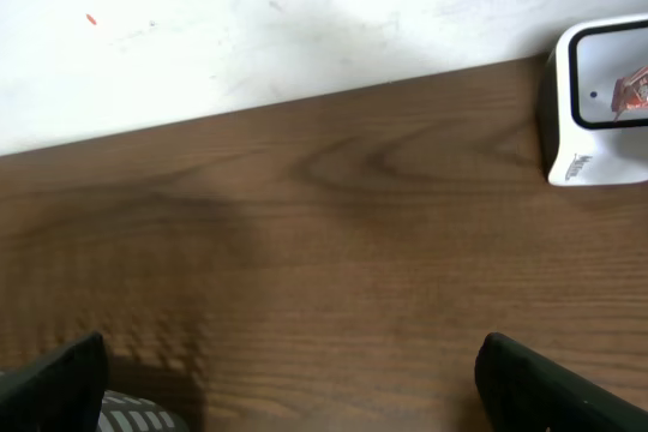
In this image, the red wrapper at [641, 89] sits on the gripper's right.
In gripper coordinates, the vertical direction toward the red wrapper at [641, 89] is up.
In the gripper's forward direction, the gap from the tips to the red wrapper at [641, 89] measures 0.24 m.
